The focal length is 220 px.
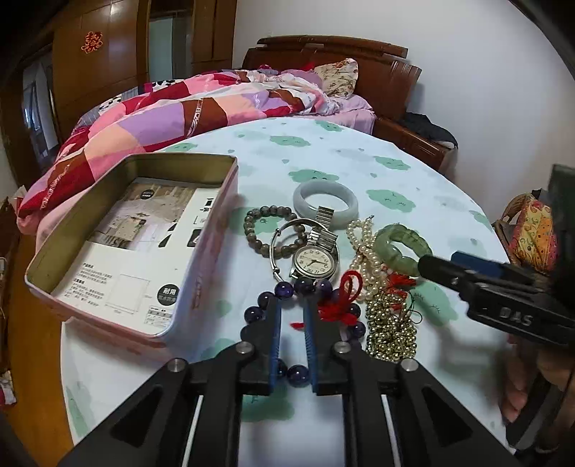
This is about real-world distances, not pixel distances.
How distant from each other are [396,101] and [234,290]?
1630 millimetres

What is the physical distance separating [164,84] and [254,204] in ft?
6.672

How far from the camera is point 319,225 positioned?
0.202 metres

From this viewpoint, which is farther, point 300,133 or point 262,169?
point 300,133

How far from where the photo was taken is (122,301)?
5.12 inches

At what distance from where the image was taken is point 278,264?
7.22 inches

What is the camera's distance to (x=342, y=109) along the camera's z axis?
1.159 metres

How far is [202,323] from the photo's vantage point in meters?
0.139

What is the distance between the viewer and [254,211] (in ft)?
0.721

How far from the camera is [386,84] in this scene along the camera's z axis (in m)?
1.124

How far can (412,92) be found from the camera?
1.078 meters

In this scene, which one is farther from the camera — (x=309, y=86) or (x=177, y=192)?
(x=309, y=86)

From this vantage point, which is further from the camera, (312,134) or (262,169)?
(312,134)

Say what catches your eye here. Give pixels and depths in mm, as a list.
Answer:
- tin box (137, 244): 171 mm

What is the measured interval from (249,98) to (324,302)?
103.5cm

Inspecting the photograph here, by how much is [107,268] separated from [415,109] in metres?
1.900

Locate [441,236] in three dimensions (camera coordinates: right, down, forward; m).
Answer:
(0.189, -0.014, 0.227)

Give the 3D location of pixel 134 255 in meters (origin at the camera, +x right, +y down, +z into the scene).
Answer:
(-0.138, 0.007, 0.162)
